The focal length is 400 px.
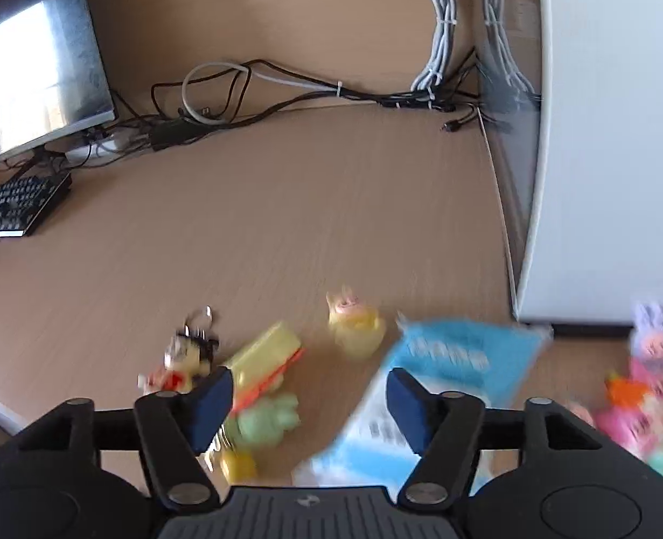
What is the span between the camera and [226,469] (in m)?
0.16

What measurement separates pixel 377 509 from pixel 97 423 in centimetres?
6.4

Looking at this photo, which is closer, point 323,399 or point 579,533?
point 579,533

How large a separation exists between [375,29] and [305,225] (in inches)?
13.62

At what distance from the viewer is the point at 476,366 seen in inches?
7.05

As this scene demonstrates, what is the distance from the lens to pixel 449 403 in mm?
91

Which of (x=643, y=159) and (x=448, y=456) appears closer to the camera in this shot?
(x=448, y=456)

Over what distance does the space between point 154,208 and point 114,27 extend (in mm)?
434

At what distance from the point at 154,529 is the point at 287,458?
0.451ft

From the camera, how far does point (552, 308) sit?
7.56 inches

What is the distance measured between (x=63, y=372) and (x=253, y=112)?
0.47 meters

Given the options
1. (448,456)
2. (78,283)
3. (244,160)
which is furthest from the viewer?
(244,160)

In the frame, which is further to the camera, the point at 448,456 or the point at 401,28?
the point at 401,28

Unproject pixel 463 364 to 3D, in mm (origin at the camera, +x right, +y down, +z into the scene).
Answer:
(63, 44, 182)

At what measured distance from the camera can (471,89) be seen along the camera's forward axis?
0.47m

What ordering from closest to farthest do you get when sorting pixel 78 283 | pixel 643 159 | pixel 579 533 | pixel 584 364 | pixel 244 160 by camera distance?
pixel 579 533 < pixel 643 159 < pixel 584 364 < pixel 78 283 < pixel 244 160

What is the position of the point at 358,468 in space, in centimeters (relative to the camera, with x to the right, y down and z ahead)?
(1.2, 8.3, 15.5)

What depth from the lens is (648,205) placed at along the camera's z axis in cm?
13.9

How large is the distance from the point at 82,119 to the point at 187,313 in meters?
0.42

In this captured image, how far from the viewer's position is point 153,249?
314 millimetres

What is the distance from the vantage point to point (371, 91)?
0.53 metres

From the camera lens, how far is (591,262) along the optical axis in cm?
16.9

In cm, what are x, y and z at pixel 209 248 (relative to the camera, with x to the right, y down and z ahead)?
(-9.3, -1.7, 30.0)
